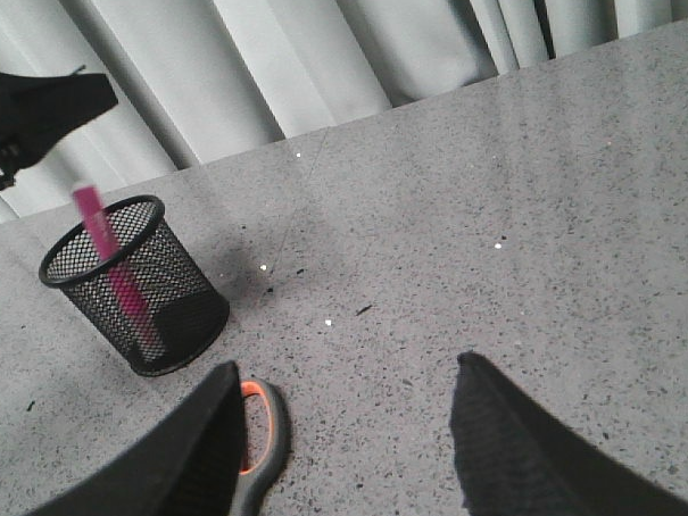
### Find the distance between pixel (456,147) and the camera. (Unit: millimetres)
474 mm

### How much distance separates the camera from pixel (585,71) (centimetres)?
48.4 cm

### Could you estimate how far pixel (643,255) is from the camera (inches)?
11.9 in

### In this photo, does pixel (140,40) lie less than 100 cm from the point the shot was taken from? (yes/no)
yes

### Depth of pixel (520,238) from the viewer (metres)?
0.353 m

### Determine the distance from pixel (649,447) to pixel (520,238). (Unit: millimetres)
155 mm

